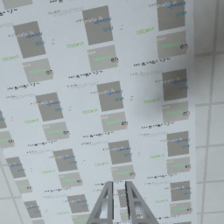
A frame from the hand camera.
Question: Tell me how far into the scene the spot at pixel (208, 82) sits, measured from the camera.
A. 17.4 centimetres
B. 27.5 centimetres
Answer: A

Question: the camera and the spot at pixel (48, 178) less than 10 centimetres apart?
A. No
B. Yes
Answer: A

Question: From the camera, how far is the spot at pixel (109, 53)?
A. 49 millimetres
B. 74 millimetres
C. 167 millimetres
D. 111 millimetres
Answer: C

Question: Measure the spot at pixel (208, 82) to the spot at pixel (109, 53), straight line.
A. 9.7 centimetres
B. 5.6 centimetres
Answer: A

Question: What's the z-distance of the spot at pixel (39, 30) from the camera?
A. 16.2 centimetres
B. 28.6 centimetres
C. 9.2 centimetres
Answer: A

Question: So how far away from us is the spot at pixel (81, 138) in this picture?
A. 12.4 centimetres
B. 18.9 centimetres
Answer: B

